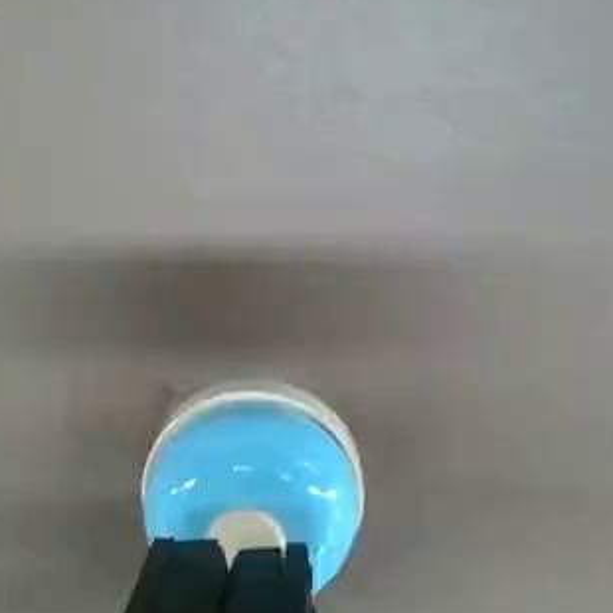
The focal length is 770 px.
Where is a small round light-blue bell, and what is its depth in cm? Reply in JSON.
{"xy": [252, 471], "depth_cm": 19.6}
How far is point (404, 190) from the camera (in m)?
0.207
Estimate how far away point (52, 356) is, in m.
0.219
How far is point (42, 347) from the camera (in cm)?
21.9
